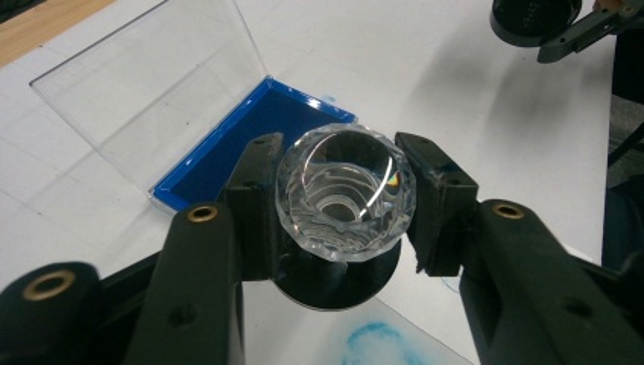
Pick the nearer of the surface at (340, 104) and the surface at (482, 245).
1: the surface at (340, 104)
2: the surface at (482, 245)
2: the surface at (482, 245)
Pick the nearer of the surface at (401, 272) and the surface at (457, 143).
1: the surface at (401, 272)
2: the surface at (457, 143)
1: the surface at (401, 272)
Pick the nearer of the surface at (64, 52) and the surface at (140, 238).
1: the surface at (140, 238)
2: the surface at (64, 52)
1: the surface at (140, 238)
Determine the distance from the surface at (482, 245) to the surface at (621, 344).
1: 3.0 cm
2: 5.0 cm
1: 3.0 cm
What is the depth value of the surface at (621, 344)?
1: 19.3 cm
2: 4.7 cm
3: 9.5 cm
2: 4.7 cm
